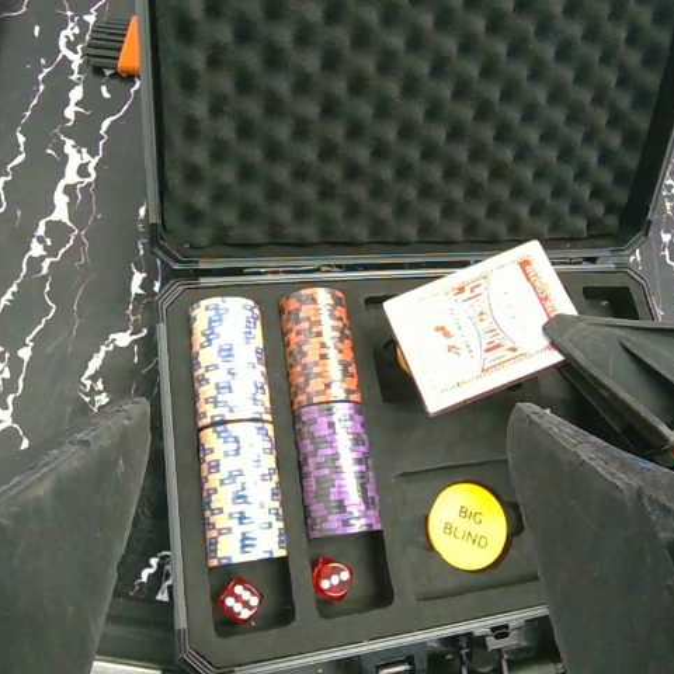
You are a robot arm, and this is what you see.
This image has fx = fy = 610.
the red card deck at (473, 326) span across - 9.1 cm.
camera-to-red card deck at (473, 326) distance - 32.2 cm.
